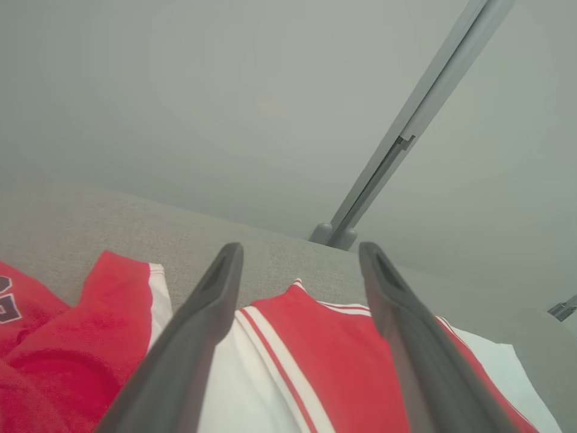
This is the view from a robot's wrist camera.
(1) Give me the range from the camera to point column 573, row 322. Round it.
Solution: 100 cm
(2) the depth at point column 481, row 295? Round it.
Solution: 49 cm
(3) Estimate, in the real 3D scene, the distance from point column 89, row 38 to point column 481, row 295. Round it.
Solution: 75 cm
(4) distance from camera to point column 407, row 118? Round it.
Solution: 57 cm
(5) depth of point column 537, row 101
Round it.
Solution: 56 cm
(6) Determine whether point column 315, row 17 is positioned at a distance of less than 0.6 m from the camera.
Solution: yes
